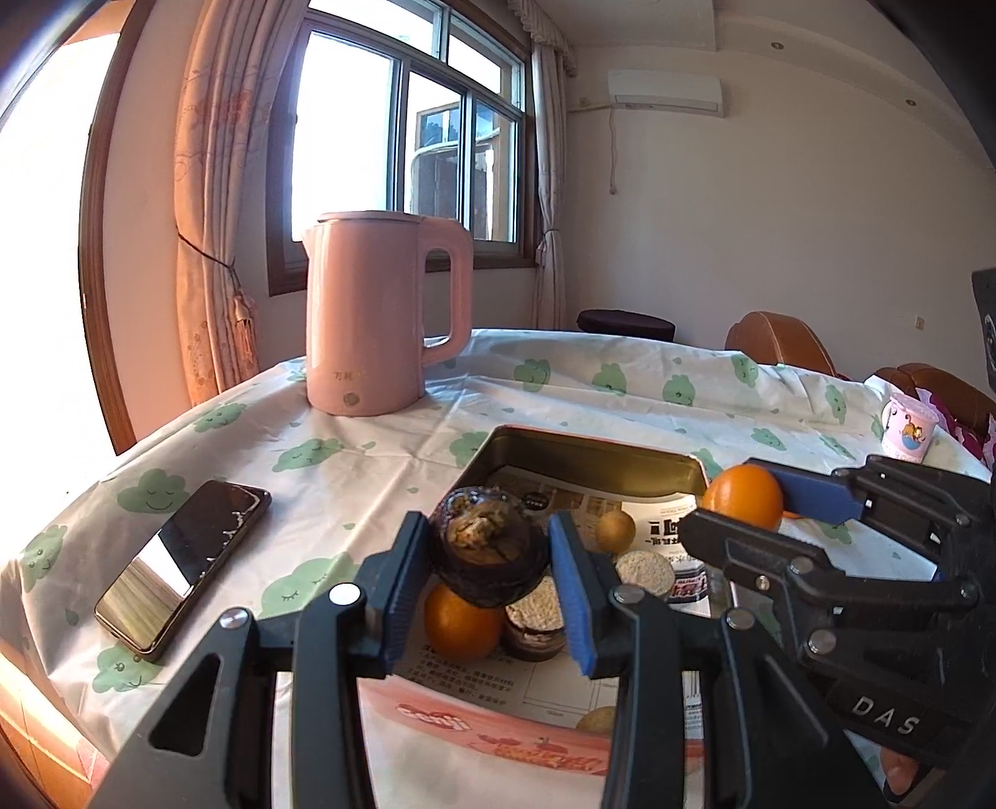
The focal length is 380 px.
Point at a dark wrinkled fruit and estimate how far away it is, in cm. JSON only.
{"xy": [488, 551], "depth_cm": 10.5}
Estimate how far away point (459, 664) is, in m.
0.148
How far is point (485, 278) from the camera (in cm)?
186.9
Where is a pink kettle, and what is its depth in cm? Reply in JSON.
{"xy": [379, 317], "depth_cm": 36.6}
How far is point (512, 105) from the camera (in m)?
1.705
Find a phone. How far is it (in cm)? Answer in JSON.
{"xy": [186, 560], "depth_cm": 17.4}
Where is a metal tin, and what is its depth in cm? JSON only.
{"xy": [592, 451], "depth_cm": 26.1}
